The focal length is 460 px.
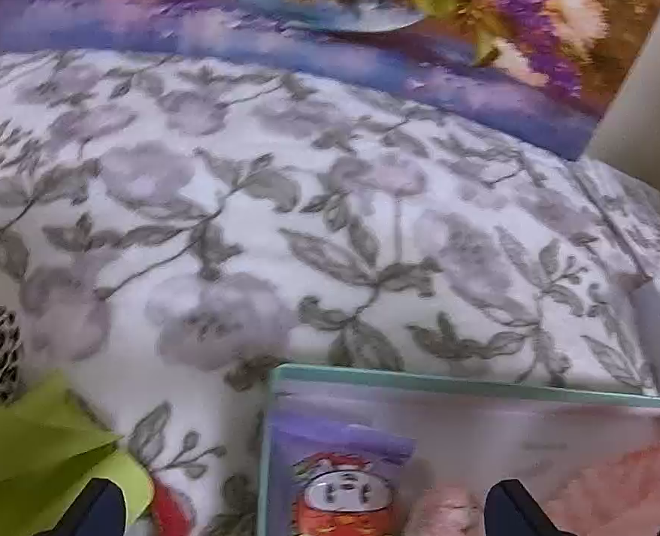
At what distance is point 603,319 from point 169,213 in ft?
1.03

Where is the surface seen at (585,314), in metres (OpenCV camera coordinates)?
(0.190, 0.027, 0.304)

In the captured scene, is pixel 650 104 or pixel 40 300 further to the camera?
pixel 650 104

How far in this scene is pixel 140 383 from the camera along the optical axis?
0.20 meters

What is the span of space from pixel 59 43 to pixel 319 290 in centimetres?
35.4

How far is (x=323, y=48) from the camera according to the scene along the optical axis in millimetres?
370

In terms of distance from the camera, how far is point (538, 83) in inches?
14.69

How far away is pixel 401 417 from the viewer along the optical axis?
219 mm

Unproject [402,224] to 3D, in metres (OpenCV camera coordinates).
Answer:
(0.047, -0.029, 0.300)

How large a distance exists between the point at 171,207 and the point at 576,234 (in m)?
0.32

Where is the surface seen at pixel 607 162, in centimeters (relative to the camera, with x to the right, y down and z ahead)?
(32.8, -14.1, 47.3)

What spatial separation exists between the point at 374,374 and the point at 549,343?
0.483 ft

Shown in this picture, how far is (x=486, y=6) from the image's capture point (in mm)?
330

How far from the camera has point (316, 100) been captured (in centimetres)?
36.4

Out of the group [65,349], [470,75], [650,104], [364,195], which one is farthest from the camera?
[650,104]

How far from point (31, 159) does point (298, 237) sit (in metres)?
0.20

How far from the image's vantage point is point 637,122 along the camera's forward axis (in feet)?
1.43

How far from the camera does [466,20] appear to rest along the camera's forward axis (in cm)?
34.2

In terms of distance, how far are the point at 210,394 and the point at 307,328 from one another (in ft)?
0.20

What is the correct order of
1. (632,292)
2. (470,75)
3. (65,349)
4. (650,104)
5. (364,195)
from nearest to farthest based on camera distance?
(65,349)
(364,195)
(632,292)
(470,75)
(650,104)

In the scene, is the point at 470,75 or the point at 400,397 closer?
the point at 400,397

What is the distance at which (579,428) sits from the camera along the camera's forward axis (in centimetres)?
24.3
